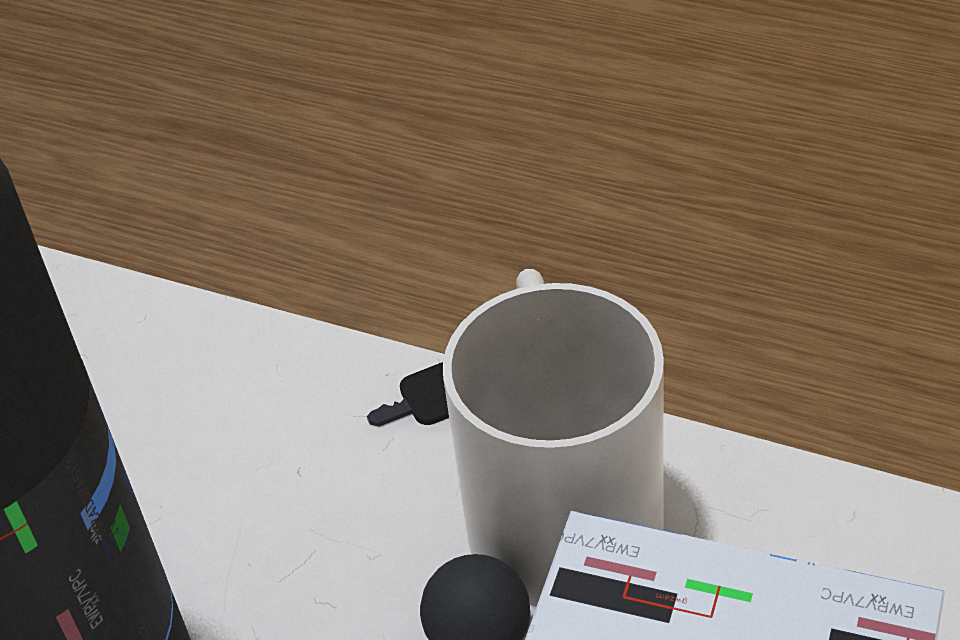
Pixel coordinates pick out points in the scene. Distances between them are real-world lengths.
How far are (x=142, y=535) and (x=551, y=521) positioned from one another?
0.140 meters

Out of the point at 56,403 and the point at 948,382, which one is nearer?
the point at 56,403

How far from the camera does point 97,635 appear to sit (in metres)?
0.515

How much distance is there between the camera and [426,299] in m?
1.931

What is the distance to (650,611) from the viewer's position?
50.3 centimetres

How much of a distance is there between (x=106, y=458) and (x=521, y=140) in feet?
5.430

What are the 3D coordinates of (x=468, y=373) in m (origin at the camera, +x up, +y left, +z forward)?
(-0.020, 0.004, 0.586)

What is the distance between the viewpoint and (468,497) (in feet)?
1.913

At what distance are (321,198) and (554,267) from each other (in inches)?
13.08

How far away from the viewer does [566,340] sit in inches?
23.64

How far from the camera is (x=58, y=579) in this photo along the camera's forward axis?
48.8 centimetres

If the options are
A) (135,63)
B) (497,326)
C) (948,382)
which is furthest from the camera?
(135,63)

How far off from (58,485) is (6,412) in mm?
39

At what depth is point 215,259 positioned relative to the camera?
2.010 meters

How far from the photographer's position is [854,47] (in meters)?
2.197

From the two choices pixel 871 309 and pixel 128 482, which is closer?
pixel 128 482

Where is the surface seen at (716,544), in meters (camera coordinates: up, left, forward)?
(-0.072, -0.076, 0.519)
